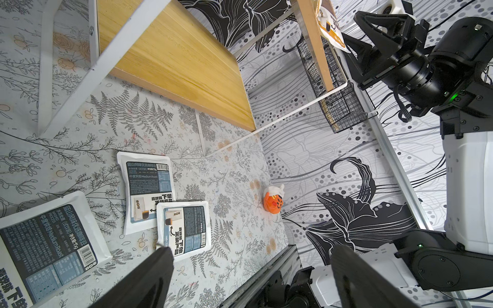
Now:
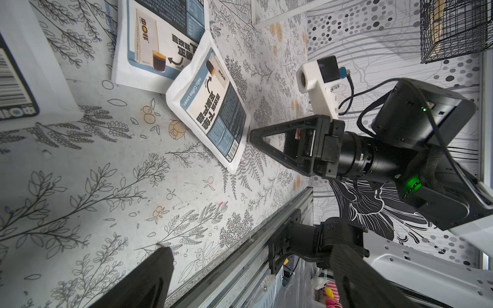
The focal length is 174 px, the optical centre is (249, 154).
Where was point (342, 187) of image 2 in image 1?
[318, 238]
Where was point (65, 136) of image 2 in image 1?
[104, 268]
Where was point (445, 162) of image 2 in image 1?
moved
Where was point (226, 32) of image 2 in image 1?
[185, 172]
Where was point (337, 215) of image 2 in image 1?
[322, 265]
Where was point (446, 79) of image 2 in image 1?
[356, 139]
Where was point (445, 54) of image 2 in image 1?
[344, 127]
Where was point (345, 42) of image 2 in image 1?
[285, 127]
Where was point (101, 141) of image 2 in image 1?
[118, 266]
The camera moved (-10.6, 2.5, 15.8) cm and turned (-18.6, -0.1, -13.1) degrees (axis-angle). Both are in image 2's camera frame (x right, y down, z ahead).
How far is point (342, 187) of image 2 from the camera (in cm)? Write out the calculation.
In image 1: (318, 238)
Lens distortion: small, but non-square pixels can throw off triangulation
Estimated depth ≈ 63.3 cm
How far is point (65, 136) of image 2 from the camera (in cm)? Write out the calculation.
In image 1: (104, 268)
Lens distortion: small, but non-square pixels can throw off triangulation
Estimated depth ≈ 9.9 cm
